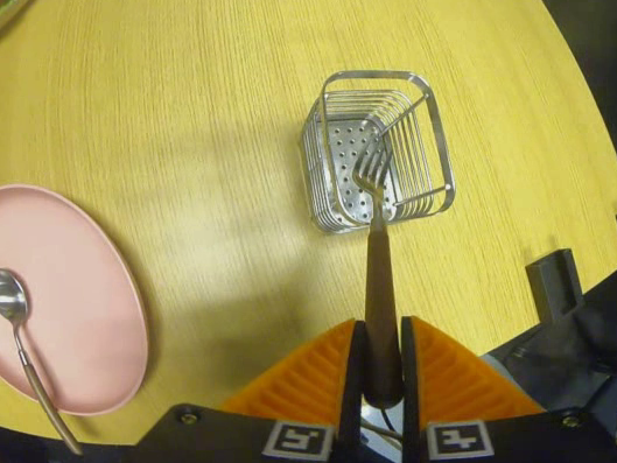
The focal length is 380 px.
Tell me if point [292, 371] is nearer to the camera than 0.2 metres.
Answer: Yes.
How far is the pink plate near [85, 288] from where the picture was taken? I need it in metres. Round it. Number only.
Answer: 0.25
